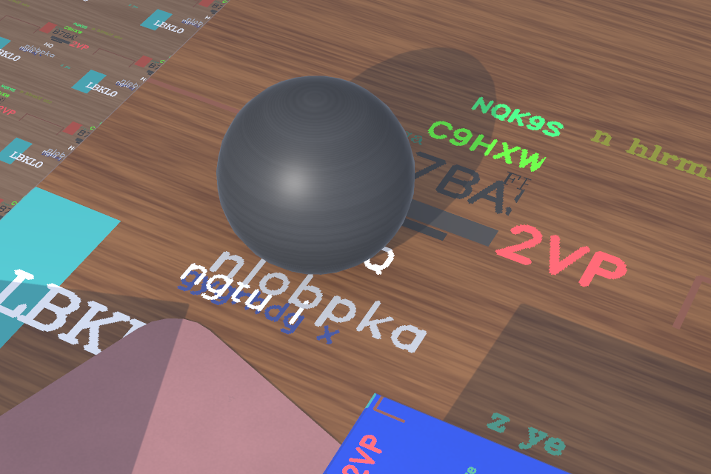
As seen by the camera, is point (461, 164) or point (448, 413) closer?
point (448, 413)

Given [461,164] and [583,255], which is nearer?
[583,255]

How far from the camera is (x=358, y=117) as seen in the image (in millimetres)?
360

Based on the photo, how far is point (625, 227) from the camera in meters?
0.408

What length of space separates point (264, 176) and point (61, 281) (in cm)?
7.6

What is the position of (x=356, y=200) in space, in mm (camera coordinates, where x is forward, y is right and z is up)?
(356, 0, 10)

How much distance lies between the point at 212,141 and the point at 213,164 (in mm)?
11

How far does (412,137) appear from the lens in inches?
17.20

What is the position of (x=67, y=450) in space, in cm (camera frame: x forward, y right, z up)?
(34.5, -7.5, -5.6)

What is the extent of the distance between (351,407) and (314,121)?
0.078 meters

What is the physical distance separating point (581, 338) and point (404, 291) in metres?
0.053

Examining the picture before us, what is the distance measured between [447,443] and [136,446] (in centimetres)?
10.1

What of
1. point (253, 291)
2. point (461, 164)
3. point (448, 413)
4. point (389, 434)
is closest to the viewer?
point (389, 434)

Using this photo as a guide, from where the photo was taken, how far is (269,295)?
38.6 centimetres

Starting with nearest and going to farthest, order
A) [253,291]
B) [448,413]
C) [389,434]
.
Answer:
[389,434], [448,413], [253,291]

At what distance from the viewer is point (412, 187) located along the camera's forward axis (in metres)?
0.376

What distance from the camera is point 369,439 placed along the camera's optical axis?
11.10 inches

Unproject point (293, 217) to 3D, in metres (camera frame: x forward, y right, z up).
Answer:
(0.356, -0.017, 0.005)

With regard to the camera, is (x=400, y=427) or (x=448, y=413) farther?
(x=448, y=413)

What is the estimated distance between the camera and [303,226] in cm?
35.7

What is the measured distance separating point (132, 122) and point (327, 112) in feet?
0.349

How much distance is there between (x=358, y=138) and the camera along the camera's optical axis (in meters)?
0.357

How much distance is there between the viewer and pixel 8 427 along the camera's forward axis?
0.350 m
